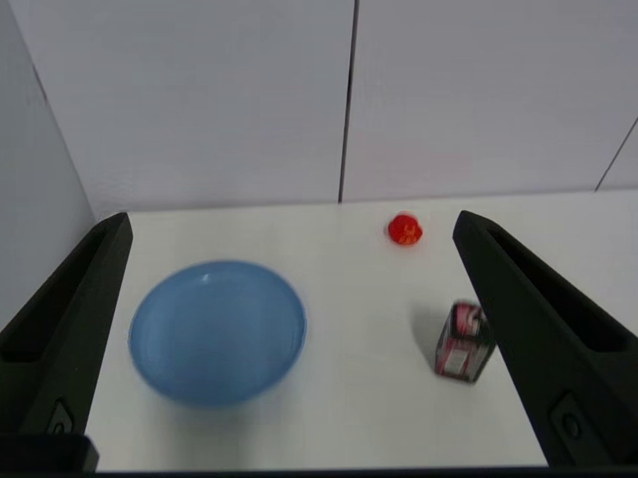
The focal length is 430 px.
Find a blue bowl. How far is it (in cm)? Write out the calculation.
Location: (220, 324)
Opposite edges: (143, 376), (292, 289)
Apparent size = √((292 − 143)² + (376 − 289)²) = 173 px
Actual size ≈ 19.5 cm
Distance from the camera = focal length × actual size / apparent size = 430 × 19.5 / 173 = 48.5 cm
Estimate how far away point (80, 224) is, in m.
0.656
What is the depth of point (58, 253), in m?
0.581
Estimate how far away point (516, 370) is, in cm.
9.3
